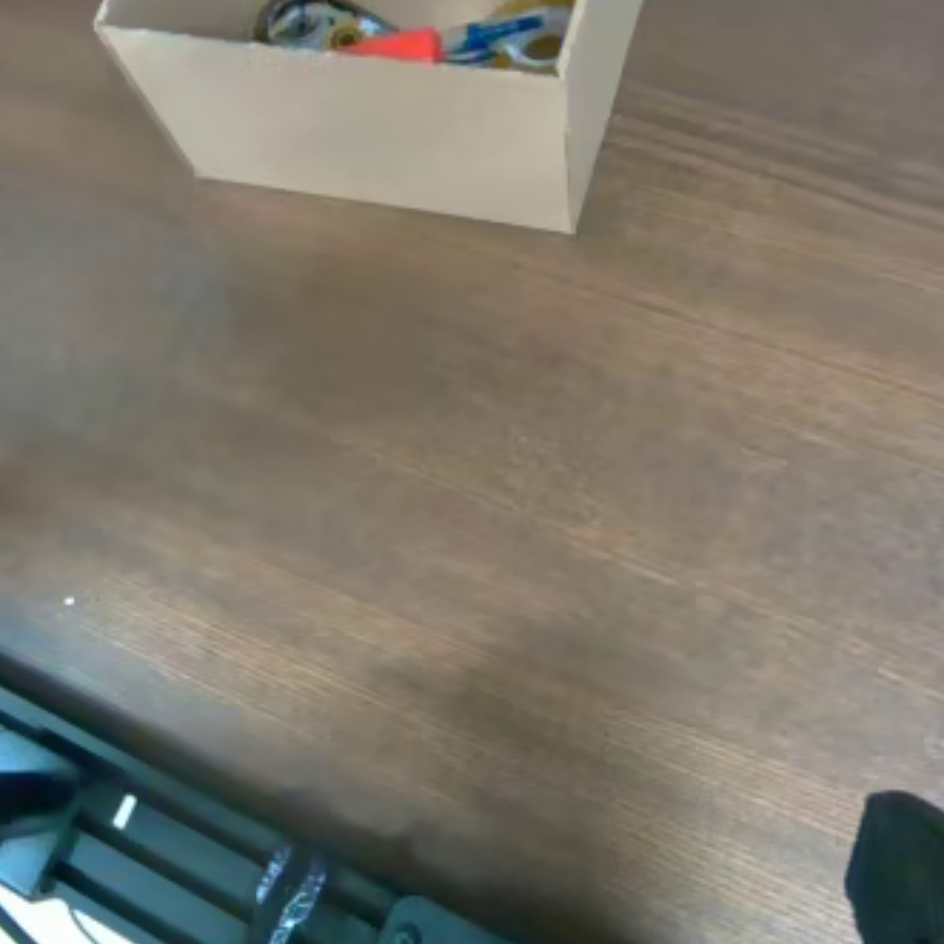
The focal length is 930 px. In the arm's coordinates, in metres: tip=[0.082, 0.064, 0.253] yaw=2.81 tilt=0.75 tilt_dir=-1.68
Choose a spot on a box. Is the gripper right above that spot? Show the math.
Box: pixel (412, 135)
Where the gripper would land: (555, 789)
Gap right in the image ≈ -0.044 m
Gap up in the image ≈ 0.246 m
Image right, in the arm's axes = (cos(yaw), sin(yaw)) = (cos(2.81), sin(2.81)) = (-0.946, 0.326)
Image up, in the arm's axes = (-sin(yaw), cos(yaw)) = (-0.326, -0.946)
Move = gap right × image right + gap up × image up = -0.044 × (-0.946, 0.326) + 0.246 × (-0.326, -0.946) = (-0.039, -0.247) m
Target = tip + move = (0.082, 0.064) + (-0.039, -0.247) = (0.043, -0.183) m
Length of the move = √((-0.039)² + (-0.247)²) = 0.250 m
Lined up (within 0.02 m)? 0.250 ≥ 0.02, so no
